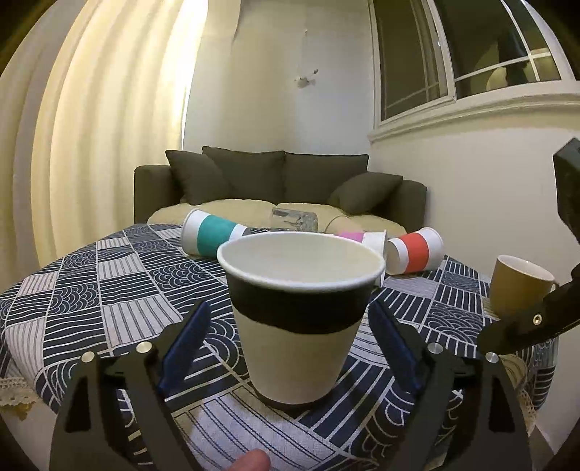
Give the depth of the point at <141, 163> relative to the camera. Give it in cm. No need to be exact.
104 centimeters, roughly.

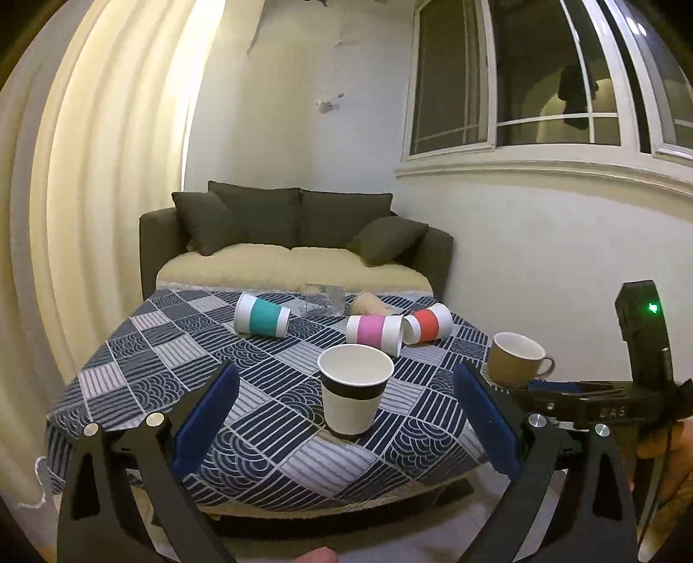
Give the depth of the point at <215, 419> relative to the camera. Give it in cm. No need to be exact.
9 centimeters, roughly.

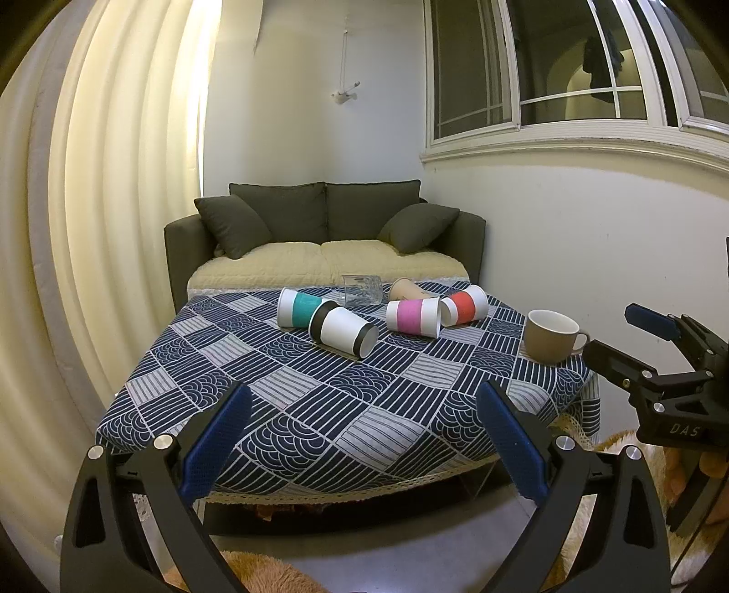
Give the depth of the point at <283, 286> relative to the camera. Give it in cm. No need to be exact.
100 centimeters, roughly.

